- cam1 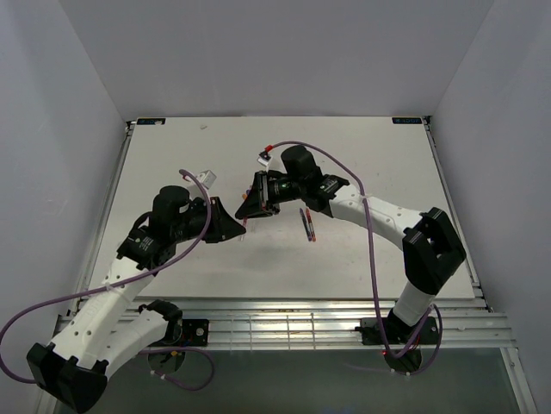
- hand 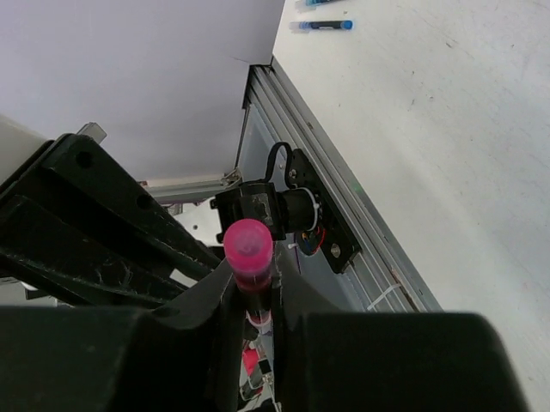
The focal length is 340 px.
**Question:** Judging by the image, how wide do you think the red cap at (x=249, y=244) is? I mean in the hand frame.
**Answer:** 1.2 cm

